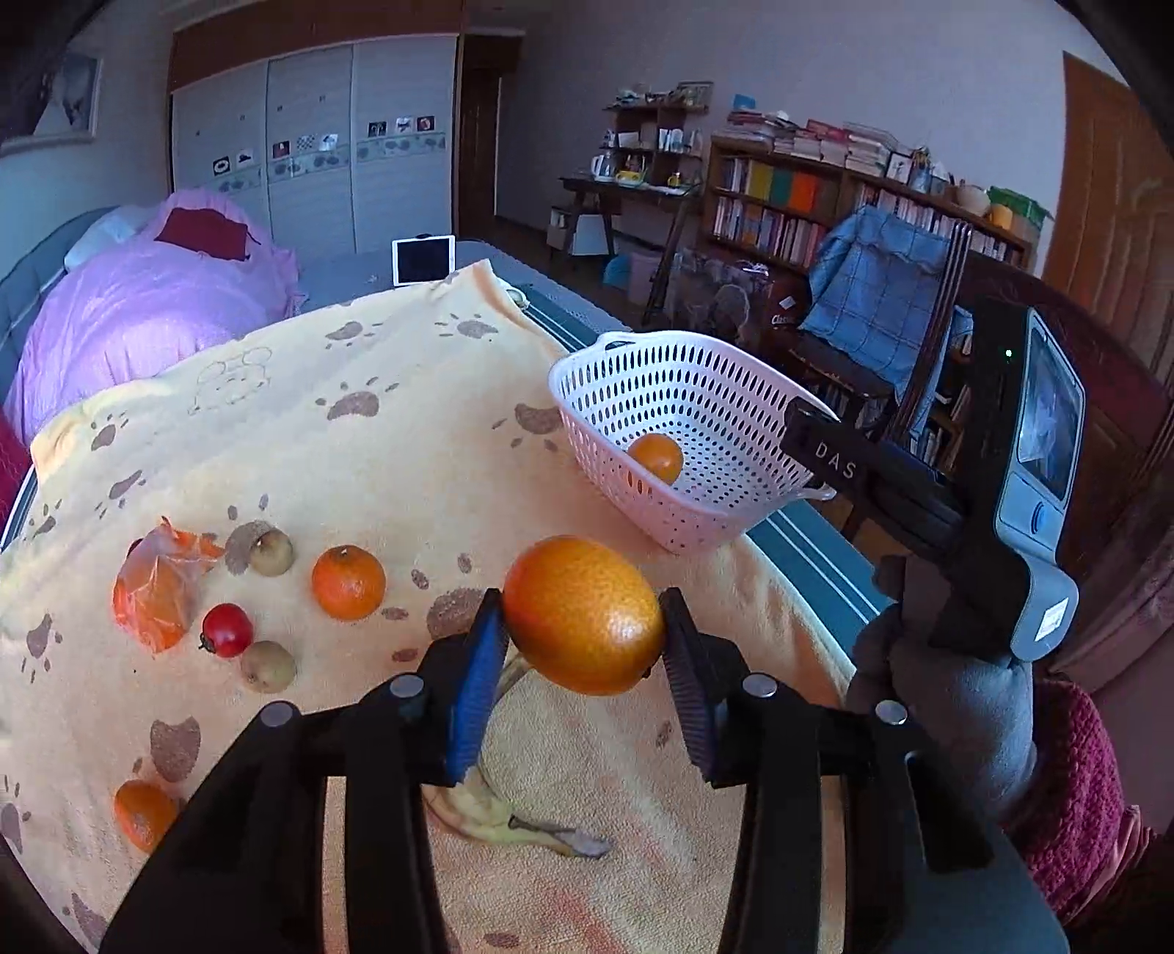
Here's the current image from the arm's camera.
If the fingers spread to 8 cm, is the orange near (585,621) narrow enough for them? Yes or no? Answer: yes
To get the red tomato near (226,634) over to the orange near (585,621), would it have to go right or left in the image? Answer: right
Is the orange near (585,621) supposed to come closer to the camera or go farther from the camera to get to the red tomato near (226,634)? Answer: farther
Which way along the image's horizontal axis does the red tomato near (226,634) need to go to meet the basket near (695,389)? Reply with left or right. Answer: right
